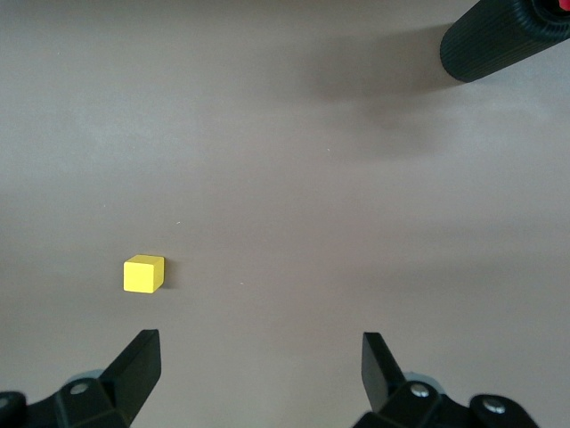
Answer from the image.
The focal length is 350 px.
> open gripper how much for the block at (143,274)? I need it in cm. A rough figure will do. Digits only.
6
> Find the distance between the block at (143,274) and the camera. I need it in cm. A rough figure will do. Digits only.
55
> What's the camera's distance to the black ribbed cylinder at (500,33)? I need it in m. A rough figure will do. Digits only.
0.39
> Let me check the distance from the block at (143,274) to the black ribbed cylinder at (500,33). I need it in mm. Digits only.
584
